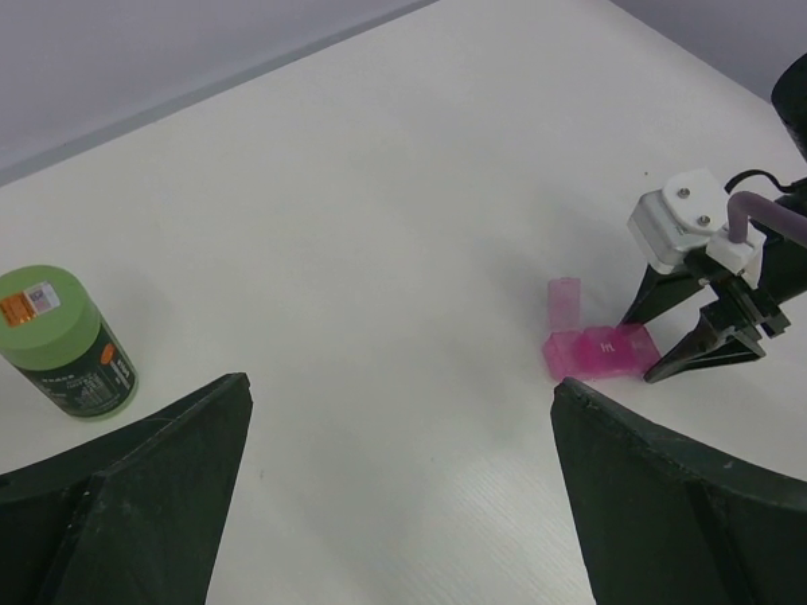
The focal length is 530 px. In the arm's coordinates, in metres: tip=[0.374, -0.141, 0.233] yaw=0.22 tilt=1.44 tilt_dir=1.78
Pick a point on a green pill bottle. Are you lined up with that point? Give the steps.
Green pill bottle: pixel (35, 315)
Spot straight below the gripper: (358, 537)
Gap right in the picture: about -0.169 m
Gap up in the picture: about 0.075 m
Picture right, in the arm's axes = (cos(yaw), sin(yaw)) = (cos(0.22), sin(0.22)) = (0.976, 0.218)
Picture up, in the arm's axes = (-sin(yaw), cos(yaw)) = (-0.218, 0.976)
Move = gap right * picture right + gap up * picture up = -0.169 * (0.976, 0.218) + 0.075 * (-0.218, 0.976) = (-0.181, 0.036) m
New position = tip + move = (0.374, -0.141) + (-0.181, 0.036) = (0.193, -0.105) m
Length of the move = sqrt((-0.181)^2 + 0.036^2) = 0.185 m
Lined up (within 0.02 m)? 0.185 >= 0.02, so no
